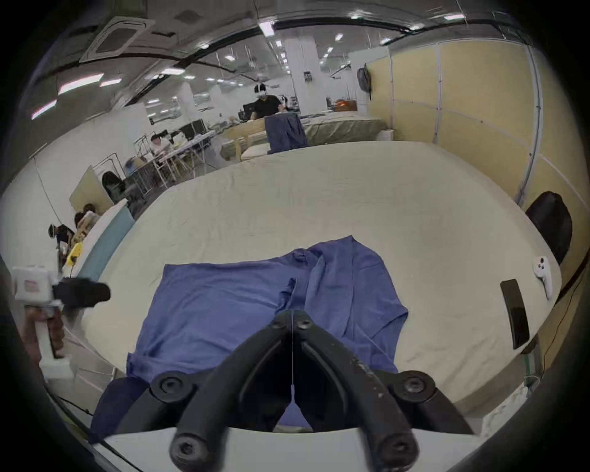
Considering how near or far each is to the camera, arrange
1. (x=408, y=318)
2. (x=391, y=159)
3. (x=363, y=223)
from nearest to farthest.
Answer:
(x=408, y=318) < (x=363, y=223) < (x=391, y=159)

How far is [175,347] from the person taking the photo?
25.7cm

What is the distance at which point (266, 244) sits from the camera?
17.01 inches

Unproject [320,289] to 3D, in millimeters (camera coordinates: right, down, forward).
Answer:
(45, 97, 305)

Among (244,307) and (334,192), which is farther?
(334,192)

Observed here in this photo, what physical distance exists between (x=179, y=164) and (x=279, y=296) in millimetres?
4840

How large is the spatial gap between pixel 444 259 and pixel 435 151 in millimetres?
867

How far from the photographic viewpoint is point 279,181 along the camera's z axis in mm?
674

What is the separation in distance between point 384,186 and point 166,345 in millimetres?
748

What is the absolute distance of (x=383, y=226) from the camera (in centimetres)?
39.5

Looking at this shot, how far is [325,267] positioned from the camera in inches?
13.29

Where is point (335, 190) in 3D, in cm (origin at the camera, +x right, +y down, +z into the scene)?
(13.2, -14.9, 54.6)

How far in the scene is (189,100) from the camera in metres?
5.065

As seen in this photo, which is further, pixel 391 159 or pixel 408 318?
pixel 391 159

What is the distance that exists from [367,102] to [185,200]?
10.760ft

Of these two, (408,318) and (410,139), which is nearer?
(408,318)

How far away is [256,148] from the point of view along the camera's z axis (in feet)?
4.501

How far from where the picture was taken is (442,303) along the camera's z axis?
0.229 metres

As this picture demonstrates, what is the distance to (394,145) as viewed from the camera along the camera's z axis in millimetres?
819

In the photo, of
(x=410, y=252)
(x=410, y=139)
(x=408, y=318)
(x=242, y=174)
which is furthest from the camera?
(x=410, y=139)

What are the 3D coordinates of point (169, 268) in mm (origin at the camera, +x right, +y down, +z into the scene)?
(-384, 98, 436)

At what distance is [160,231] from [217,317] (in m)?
0.572

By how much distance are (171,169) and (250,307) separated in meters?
4.249
